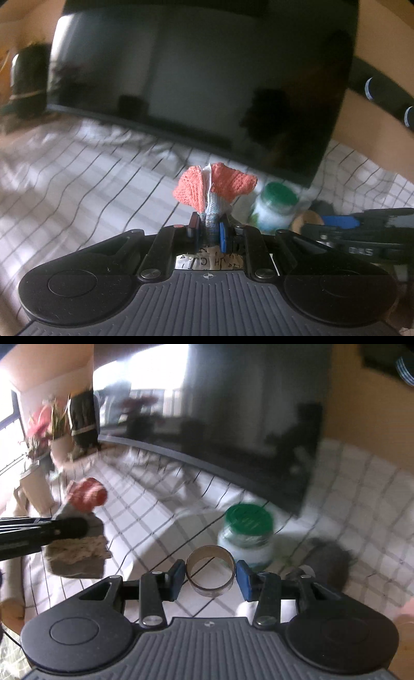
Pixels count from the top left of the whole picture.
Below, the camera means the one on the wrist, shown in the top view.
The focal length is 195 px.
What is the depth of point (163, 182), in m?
0.33
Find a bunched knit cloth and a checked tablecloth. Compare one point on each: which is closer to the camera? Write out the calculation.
Bunched knit cloth: at (219, 183), depth ≈ 15.4 cm
Checked tablecloth: at (77, 186), depth ≈ 29.0 cm
Compare the depths: 15.4 < 29.0
Closer: bunched knit cloth
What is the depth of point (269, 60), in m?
0.27
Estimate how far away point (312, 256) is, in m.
0.07
